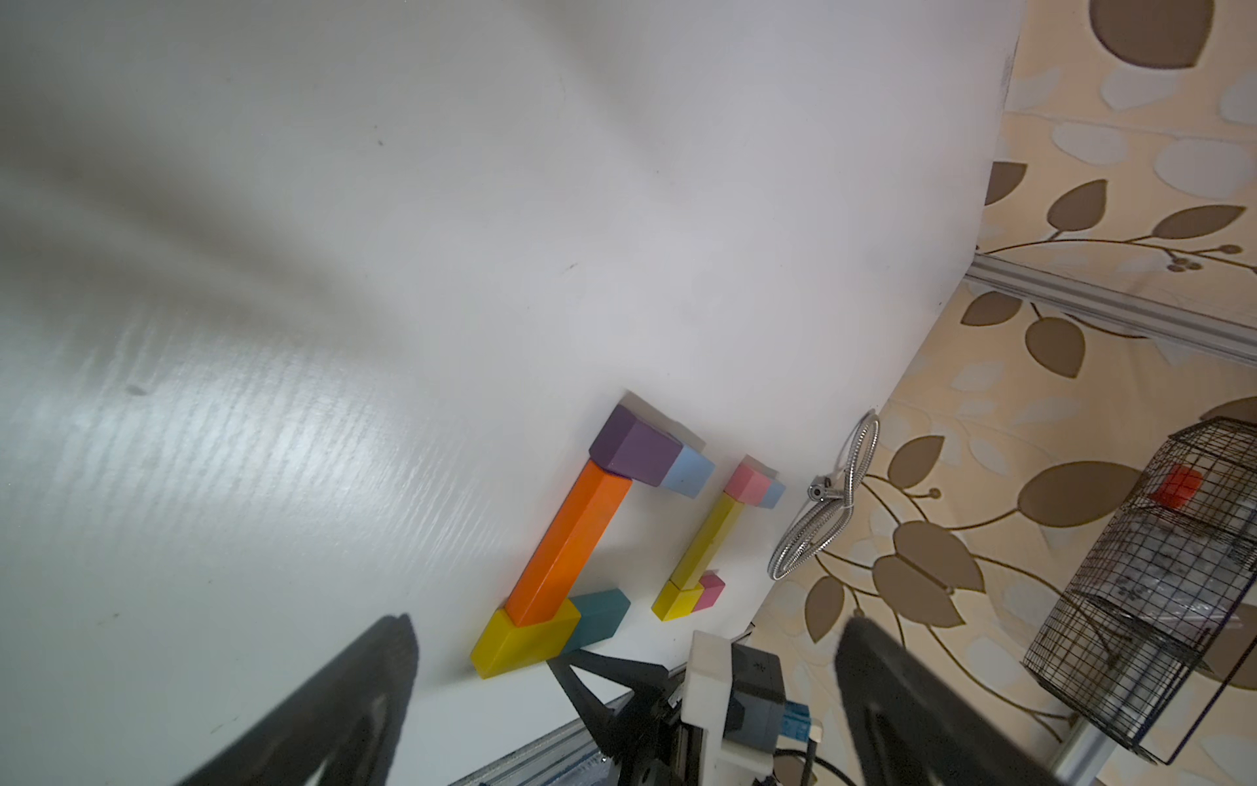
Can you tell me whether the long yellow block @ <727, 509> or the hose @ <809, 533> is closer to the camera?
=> long yellow block
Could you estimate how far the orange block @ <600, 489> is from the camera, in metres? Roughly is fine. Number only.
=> 0.23
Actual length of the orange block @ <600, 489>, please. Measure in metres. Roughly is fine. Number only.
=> 0.09
